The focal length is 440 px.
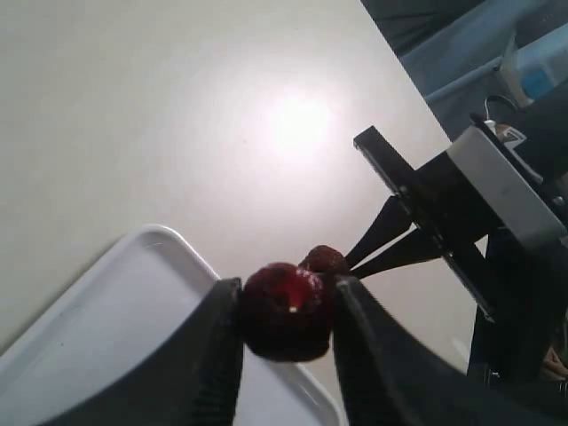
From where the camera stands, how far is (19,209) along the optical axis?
0.28 m

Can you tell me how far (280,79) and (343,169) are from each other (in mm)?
137

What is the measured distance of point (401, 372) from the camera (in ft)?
0.24

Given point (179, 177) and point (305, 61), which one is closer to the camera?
point (179, 177)

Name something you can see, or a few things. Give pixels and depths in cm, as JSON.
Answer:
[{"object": "dark red date", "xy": [286, 312], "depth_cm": 10.5}]

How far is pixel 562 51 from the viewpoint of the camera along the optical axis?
1563 mm

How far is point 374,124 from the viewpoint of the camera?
0.66 metres

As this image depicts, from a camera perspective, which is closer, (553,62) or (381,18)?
(553,62)

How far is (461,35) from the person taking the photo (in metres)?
2.04

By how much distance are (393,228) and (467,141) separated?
0.234ft

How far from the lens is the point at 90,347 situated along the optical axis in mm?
280

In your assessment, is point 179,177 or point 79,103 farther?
point 179,177

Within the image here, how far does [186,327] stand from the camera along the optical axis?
3.52 inches

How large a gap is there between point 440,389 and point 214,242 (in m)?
0.32

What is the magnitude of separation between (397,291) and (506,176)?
0.33 metres

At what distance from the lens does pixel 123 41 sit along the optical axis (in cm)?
39.1

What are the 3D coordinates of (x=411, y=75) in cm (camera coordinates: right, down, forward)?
(65.1, -59.4, 221.8)

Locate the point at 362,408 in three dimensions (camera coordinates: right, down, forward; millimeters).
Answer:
(16, 42, 86)
